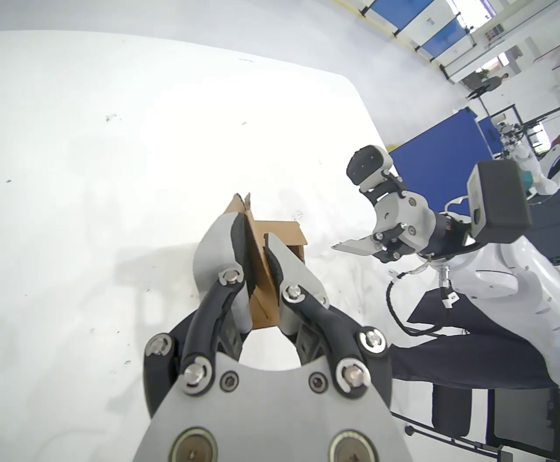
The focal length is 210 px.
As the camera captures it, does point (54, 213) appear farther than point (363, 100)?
No

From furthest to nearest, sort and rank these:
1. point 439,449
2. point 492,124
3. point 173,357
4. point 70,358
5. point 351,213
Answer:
point 492,124, point 439,449, point 351,213, point 70,358, point 173,357

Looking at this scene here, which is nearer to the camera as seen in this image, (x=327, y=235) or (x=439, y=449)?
(x=327, y=235)

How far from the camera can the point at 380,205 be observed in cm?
27.1

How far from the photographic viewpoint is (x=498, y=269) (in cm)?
24.6

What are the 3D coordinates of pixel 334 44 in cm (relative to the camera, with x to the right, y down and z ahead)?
(69.0, -208.3, 216.6)

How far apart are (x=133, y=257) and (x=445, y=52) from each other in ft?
22.659

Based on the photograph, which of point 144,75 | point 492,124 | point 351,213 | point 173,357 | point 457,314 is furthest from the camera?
point 492,124

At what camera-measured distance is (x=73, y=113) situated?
20.0 cm

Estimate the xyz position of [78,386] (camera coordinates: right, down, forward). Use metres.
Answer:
(-0.158, 0.123, 0.156)

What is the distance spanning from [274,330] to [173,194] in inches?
8.04

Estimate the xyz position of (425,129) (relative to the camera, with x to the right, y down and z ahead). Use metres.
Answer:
(2.349, -1.615, 3.053)

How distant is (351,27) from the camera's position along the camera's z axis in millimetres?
2604

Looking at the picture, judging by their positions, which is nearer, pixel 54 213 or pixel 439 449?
pixel 54 213

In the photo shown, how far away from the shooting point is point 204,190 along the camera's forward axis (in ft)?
0.853

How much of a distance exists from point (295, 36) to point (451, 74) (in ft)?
17.385

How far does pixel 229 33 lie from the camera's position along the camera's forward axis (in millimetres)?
1354

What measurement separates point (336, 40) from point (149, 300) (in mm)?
3138

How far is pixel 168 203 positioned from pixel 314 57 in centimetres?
234.5

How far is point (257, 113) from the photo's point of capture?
344 millimetres

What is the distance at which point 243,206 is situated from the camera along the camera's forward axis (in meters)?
0.132

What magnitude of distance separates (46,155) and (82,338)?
171mm

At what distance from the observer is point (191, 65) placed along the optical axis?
295mm
